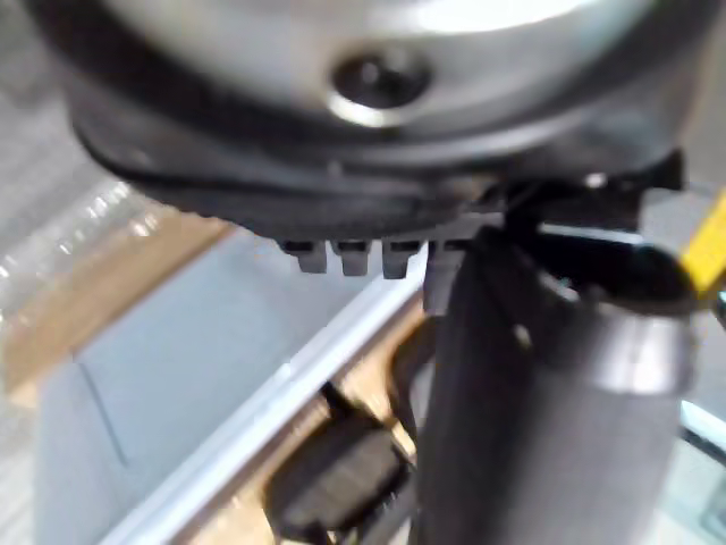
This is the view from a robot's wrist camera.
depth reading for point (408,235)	75 mm
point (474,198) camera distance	54 mm
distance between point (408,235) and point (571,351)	42 mm
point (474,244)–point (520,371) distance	24 mm
